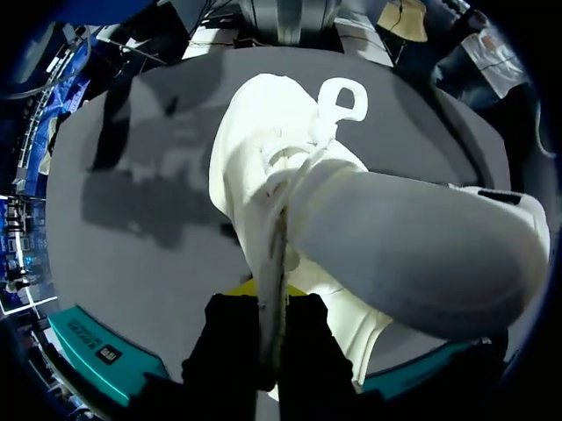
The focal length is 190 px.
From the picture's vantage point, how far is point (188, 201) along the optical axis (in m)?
0.24

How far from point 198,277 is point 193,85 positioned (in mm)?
310

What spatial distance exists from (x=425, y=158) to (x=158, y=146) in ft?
1.43

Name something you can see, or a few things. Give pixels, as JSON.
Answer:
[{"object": "shoe", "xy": [264, 167]}]

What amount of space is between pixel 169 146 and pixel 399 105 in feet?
1.27

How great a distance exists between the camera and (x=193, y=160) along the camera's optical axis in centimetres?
23.9

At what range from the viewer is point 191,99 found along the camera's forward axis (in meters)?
0.24

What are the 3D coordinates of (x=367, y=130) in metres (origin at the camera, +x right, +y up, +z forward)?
(0.135, 0.117, 0.231)

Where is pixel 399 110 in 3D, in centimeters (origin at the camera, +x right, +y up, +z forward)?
(21.0, 17.0, 22.9)

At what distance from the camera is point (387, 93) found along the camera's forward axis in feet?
0.75

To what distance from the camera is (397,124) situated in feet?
0.75

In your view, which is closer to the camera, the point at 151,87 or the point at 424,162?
the point at 424,162

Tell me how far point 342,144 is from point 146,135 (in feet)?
1.04

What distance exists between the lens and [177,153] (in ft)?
0.79

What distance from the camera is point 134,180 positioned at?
0.796 feet

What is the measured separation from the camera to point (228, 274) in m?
0.23
